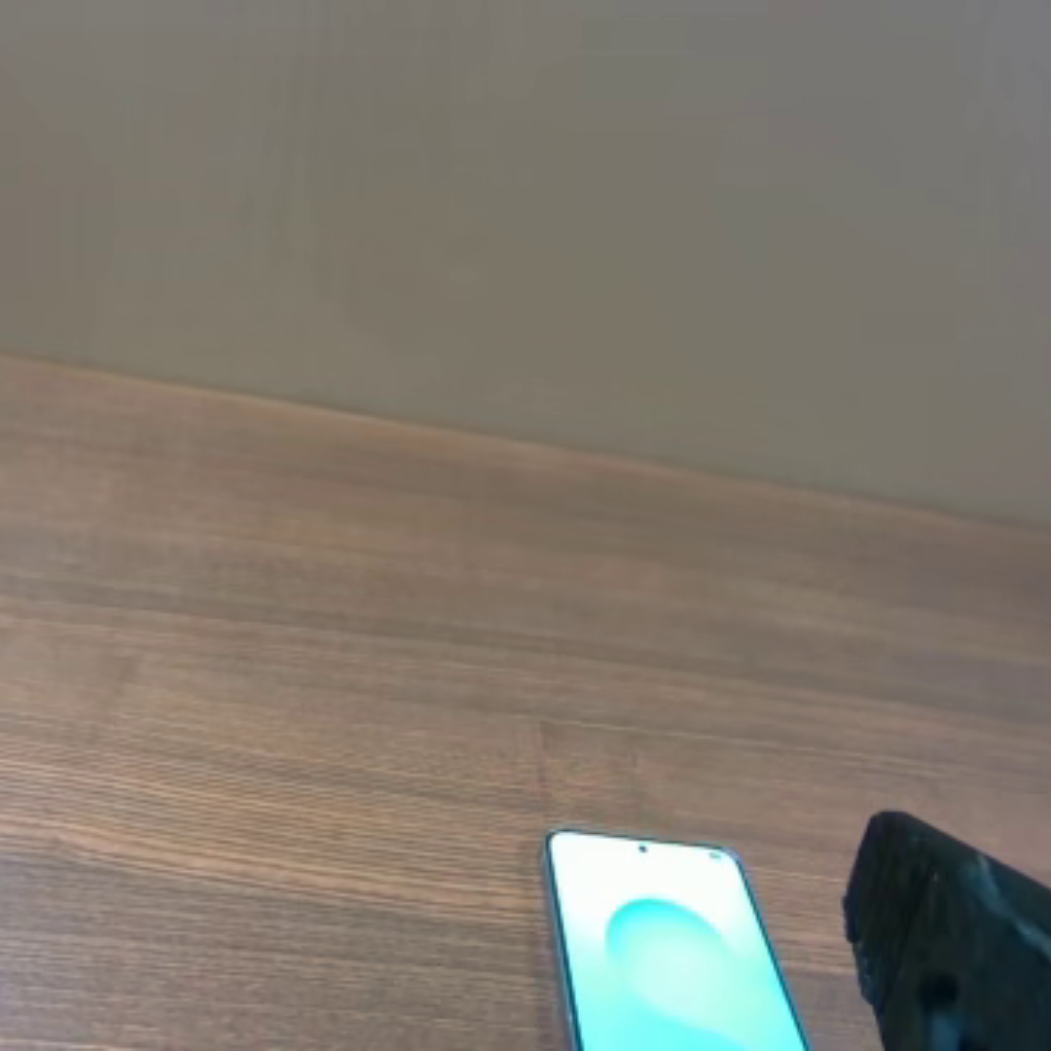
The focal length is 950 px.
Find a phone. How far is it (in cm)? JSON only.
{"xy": [675, 988], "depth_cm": 27.8}
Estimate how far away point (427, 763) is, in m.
0.35
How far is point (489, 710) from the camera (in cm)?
38.4
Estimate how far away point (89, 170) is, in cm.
55.6
